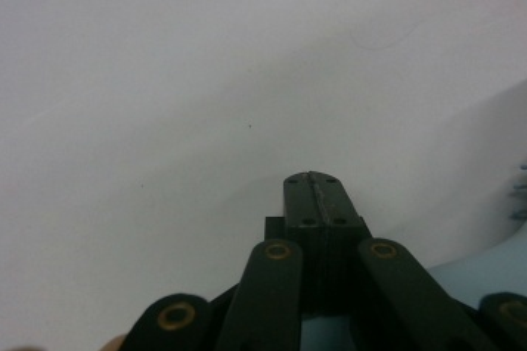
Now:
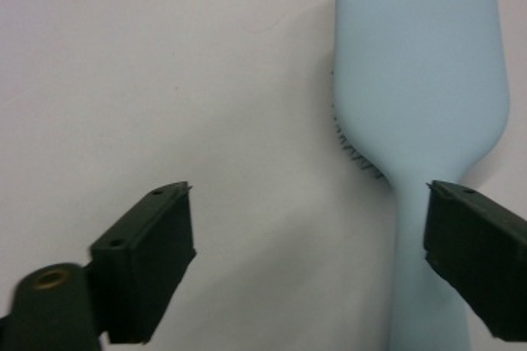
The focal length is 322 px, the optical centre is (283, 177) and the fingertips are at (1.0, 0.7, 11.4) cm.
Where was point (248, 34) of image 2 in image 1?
[360, 53]
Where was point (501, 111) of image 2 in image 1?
out of view
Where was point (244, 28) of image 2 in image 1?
[354, 43]
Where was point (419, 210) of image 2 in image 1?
out of view
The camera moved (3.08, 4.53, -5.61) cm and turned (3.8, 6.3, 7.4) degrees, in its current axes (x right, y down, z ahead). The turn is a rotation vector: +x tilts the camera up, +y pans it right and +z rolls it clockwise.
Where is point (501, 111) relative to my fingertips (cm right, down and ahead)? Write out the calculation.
Match in image 1: out of view, so can't triangulate
Depth ≈ 13.5 cm
Right of the camera = (x - centre x) * depth / focal length = (501 - 283) * 13.5 / 322 = 9.1 cm
Down from the camera = (y - centre y) * depth / focal length = (111 - 177) * 13.5 / 322 = -2.8 cm
From the fingertips = (right, down, depth) - fingertips = (9.1, -2.8, 13.5) - (1.0, 0.7, 11.4) = (8.1, -3.5, 2.1) cm
Between the fingers? no
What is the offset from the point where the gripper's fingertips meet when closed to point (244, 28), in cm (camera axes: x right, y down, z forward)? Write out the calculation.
Match in image 1: (354, 43)
Lens distortion: small
With the camera's turn undone = (354, 43) rotated by (-3.8, -6.3, -7.4) degrees = (301, 64)
Parallax in x = 301 - 244 = 57 px
Pixels from centre = 301 - 283 = 18 px
Depth = (focal length * move right - pixels from centre * move ahead) / parallax = (322 * 3.08 - 18 * (-5.61)) / 57 = (991.76 - (-100.98)) / 57 = 1092.74 / 57 = 19.2 cm
Right of the camera = (x - centre x) * depth / focal length = (244 - 283) * 19.2 / 322 = -2.3 cm
Down from the camera = (y - centre y) * depth / focal length = (28 - 177) * 19.2 / 322 = -8.9 cm
From the fingertips = (right, down, depth) - fingertips = (-2.3, -8.9, 19.2) - (1.0, 0.7, 11.4) = (-3.3, -9.6, 7.8) cm
Between the fingers? no
